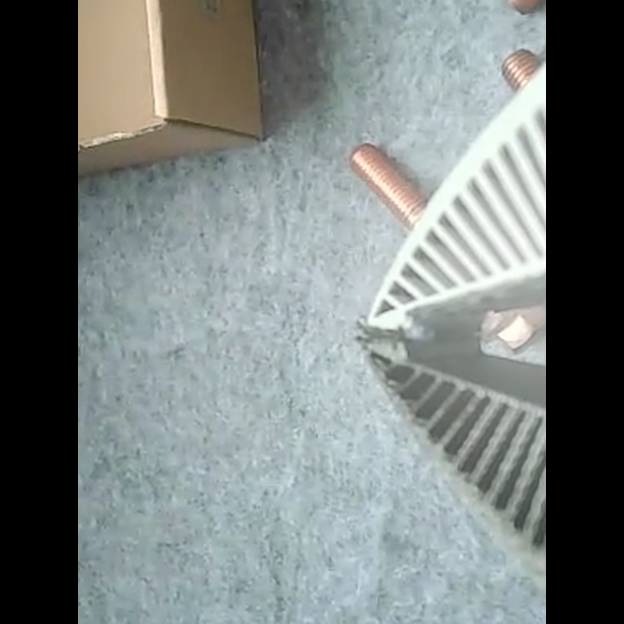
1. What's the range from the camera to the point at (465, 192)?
About 4.1 inches.
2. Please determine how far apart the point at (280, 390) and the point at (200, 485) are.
About 2.0 inches.
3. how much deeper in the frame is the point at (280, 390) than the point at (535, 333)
About 2.1 inches.
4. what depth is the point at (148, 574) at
About 11.3 inches.
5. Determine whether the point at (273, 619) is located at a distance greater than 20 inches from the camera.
No.
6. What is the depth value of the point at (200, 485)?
About 10.7 inches.
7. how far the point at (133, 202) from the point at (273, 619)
About 6.1 inches.
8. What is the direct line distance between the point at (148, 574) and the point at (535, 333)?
About 7.0 inches.
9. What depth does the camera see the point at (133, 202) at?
About 10.7 inches.
